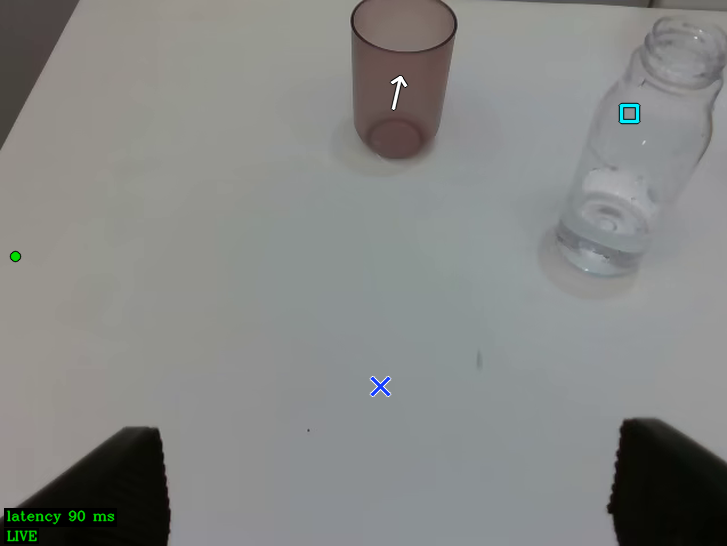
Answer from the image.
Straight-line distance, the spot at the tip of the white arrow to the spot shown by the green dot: 28 cm.
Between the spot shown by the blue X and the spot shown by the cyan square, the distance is 20 cm.
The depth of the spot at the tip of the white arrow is 46 cm.
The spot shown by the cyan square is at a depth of 38 cm.
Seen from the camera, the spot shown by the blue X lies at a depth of 40 cm.
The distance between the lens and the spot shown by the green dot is 46 cm.
